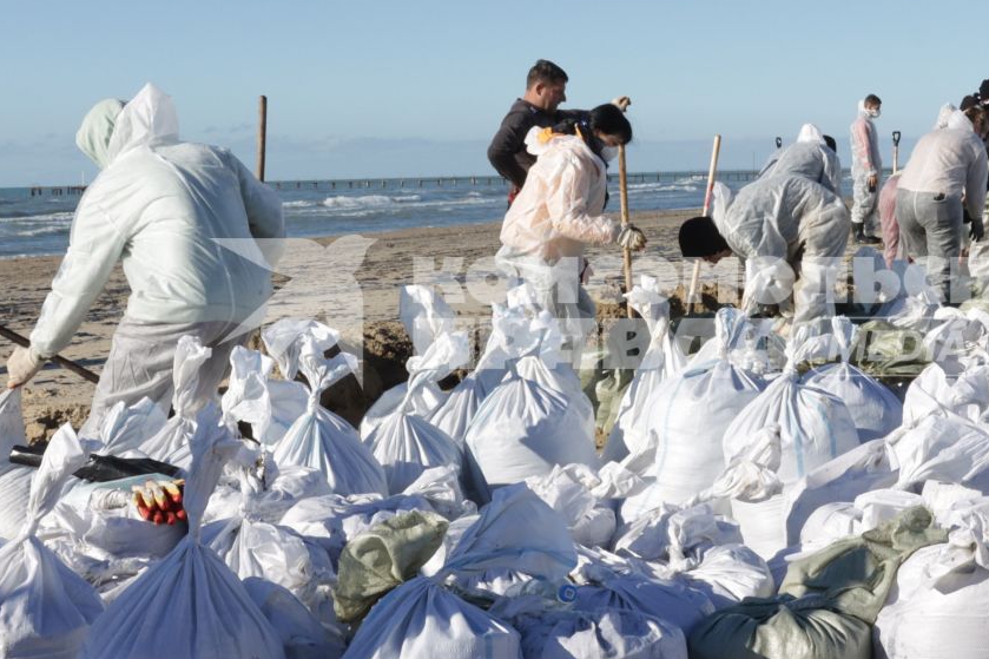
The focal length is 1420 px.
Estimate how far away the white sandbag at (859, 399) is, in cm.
406.6
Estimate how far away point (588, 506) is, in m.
3.330
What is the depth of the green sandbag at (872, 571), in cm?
263.5
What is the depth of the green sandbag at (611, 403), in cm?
533.6
